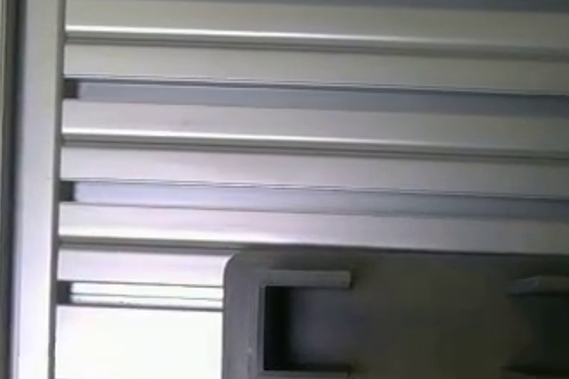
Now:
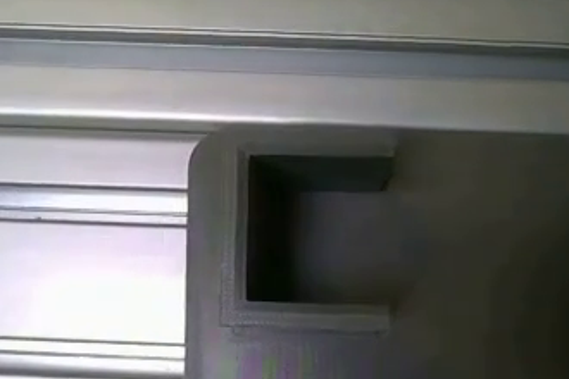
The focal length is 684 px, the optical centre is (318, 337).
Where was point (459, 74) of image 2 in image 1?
[399, 211]
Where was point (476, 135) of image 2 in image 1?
[409, 253]
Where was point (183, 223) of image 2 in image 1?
[220, 307]
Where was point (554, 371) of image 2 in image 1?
out of view
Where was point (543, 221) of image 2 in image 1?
[452, 309]
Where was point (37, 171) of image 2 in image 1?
[123, 274]
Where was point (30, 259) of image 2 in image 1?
[118, 331]
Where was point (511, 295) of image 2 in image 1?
[430, 356]
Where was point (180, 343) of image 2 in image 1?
out of view
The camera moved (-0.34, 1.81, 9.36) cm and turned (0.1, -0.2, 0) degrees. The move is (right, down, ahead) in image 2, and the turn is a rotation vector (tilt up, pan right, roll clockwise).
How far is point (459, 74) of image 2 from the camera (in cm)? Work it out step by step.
Match in image 1: (399, 211)
Lens distortion: small
Without the rotation = (399, 211) rotated by (-0.1, 0.2, 0) degrees = (401, 212)
Parallax in y = 212 - 74 = 138 px
Pixels from centre = 212 - 337 = -125 px
Depth = (focal length · move down - pixels from centre · move ahead) / parallax = (684 · 1.81 - (-125) · 9.36) / 138 = (1238.04 - (-1170)) / 138 = 2408.04 / 138 = 17.4 cm
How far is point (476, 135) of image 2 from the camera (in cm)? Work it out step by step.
Match in image 1: (409, 253)
Lens distortion: small
Without the rotation = (409, 253) rotated by (-0.1, 0.2, 0) degrees = (411, 254)
Parallax in y = 254 - 135 = 119 px
Pixels from centre = 254 - 337 = -83 px
Depth = (focal length · move down - pixels from centre · move ahead) / parallax = (684 · 1.81 - (-83) · 9.36) / 119 = (1238.04 - (-776.88)) / 119 = 2014.92 / 119 = 16.9 cm
